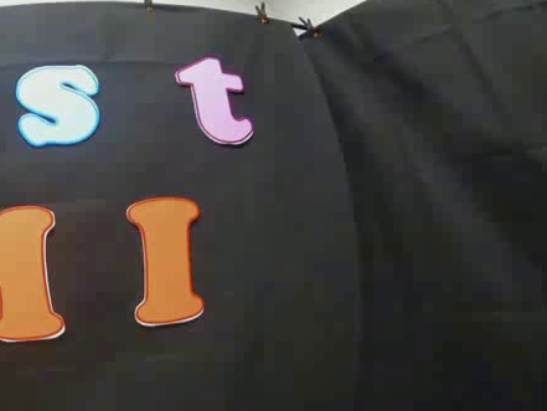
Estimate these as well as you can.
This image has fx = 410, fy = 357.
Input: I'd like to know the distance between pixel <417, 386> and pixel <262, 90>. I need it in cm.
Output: Straight-line distance, pixel <417, 386> to pixel <262, 90>: 96.0 cm.
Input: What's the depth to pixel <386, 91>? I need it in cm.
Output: From the lens, pixel <386, 91> is about 111.5 cm away.
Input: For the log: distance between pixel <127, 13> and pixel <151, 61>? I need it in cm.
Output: The real-world distance between pixel <127, 13> and pixel <151, 61> is approximately 19.9 cm.
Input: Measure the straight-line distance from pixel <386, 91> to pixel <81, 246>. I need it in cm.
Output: The distance separating pixel <386, 91> and pixel <81, 246> is roughly 95.2 cm.
